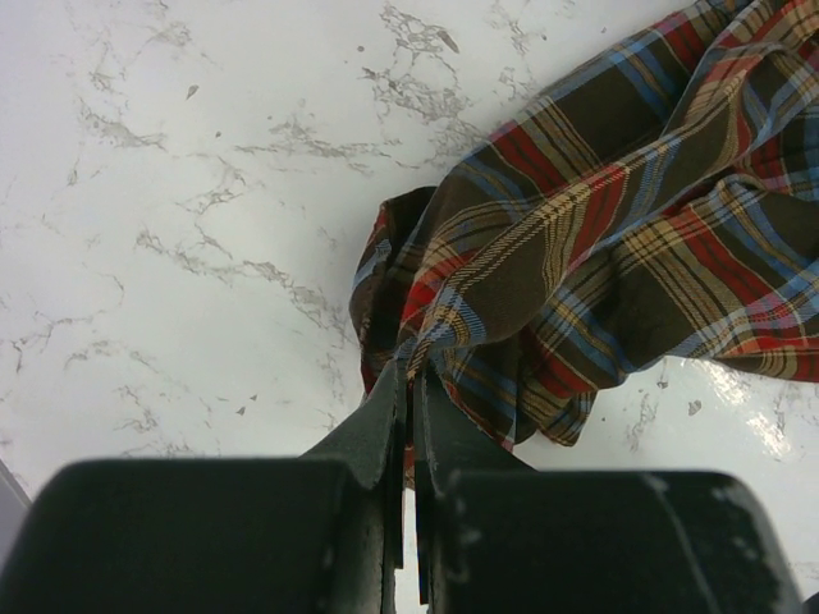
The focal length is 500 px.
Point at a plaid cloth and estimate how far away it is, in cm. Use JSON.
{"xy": [513, 269], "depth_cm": 15.7}
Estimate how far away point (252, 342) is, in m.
0.355
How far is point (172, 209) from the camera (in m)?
0.361
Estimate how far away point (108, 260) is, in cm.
36.6
